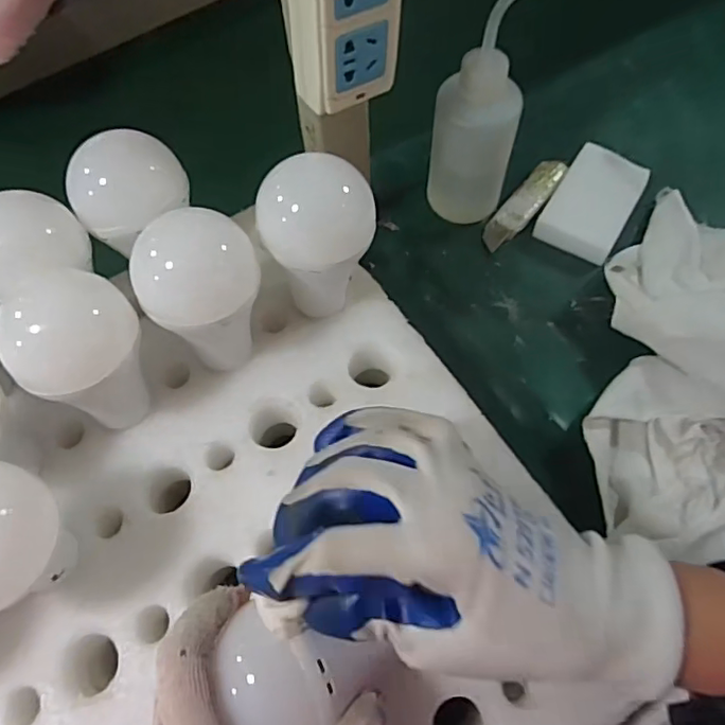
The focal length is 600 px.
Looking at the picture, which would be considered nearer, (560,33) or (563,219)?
(563,219)

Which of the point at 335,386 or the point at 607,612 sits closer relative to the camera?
the point at 607,612

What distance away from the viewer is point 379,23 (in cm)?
32.0

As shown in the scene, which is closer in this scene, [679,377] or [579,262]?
[679,377]

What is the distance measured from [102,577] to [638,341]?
381 millimetres

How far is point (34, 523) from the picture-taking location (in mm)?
264

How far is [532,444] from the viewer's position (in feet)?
1.38

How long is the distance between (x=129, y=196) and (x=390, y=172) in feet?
0.86

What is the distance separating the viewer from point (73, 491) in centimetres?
34.2

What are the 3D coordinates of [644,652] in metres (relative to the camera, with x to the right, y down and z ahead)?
(0.101, 0.104, 0.216)

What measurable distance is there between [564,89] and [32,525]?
58.0 centimetres

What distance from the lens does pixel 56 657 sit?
0.30 metres

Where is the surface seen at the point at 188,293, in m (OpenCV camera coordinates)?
(-0.089, -0.036, 0.307)

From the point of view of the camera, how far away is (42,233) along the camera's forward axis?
326mm

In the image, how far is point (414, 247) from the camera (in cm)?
50.7

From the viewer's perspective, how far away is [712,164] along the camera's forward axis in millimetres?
518

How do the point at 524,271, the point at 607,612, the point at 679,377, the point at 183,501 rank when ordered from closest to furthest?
the point at 607,612 → the point at 183,501 → the point at 679,377 → the point at 524,271

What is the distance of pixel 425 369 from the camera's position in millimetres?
364

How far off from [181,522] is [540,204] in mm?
378

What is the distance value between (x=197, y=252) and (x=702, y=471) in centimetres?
34.2

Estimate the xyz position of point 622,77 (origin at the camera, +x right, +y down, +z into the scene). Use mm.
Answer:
(254, -278, 590)

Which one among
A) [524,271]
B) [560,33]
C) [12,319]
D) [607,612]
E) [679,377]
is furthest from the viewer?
[560,33]

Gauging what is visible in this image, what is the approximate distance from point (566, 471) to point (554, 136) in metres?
0.32
